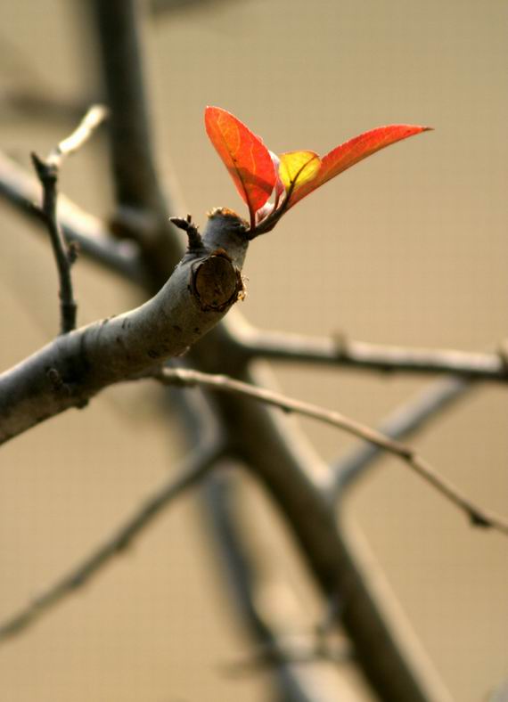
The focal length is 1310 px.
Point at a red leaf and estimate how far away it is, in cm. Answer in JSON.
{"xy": [354, 155], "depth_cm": 22.9}
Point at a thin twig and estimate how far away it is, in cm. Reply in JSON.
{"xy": [50, 210], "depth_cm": 26.8}
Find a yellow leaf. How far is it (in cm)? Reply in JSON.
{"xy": [298, 168], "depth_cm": 23.0}
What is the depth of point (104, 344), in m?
0.236
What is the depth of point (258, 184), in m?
0.233
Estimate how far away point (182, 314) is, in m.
0.218
